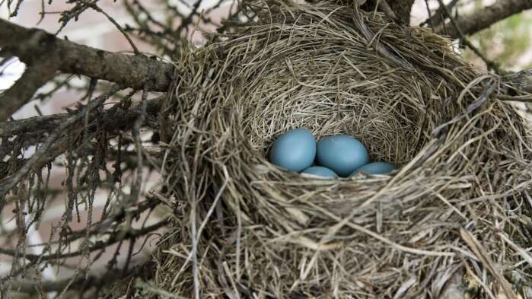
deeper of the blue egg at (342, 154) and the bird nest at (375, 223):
blue egg
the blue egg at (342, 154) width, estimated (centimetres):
2
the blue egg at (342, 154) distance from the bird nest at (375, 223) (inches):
4
